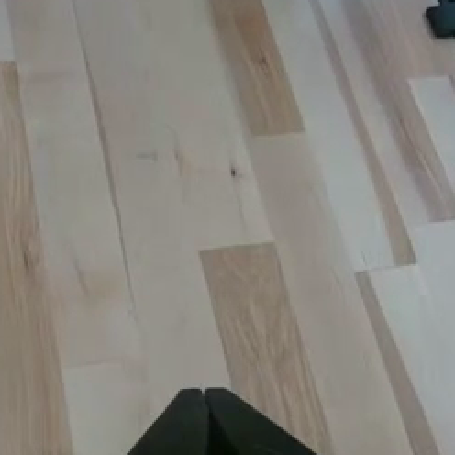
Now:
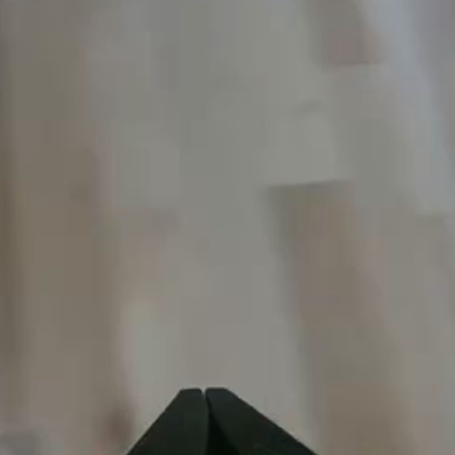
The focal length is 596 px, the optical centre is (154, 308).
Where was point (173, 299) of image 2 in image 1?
[113, 363]
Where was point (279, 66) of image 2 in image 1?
[207, 137]
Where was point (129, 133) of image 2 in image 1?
[66, 202]
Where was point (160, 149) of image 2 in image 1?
[97, 217]
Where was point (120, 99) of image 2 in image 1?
[56, 170]
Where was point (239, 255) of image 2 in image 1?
[176, 318]
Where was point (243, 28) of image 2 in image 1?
[172, 102]
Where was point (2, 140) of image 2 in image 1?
out of view
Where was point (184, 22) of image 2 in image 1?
[116, 97]
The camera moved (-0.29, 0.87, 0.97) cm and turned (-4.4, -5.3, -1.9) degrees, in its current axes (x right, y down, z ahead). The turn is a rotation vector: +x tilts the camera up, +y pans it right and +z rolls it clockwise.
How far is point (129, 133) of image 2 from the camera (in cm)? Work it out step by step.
Match in image 1: (66, 202)
Lens distortion: small
Corrected for the turn = (66, 202) rotated by (4.4, 5.3, 1.9) degrees = (125, 153)
Parallax in y = 153 - 133 = 20 px
Pixels from centre = 153 - 308 = -155 px
Depth = (focal length * move down - pixels from centre * move ahead) / parallax = (596 * 0.87 - (-155) * 0.97) / 20 = (518.52 - (-150.35)) / 20 = 668.87 / 20 = 33.4 cm
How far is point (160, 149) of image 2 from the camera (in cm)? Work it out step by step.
Match in image 1: (97, 217)
Lens distortion: small
Corrected for the turn = (97, 217) rotated by (4.4, 5.3, 1.9) degrees = (156, 169)
Parallax in y = 169 - 149 = 20 px
Pixels from centre = 169 - 308 = -139 px
Depth = (focal length * move down - pixels from centre * move ahead) / parallax = (596 * 0.87 - (-139) * 0.97) / 20 = (518.52 - (-134.83)) / 20 = 653.35 / 20 = 32.7 cm
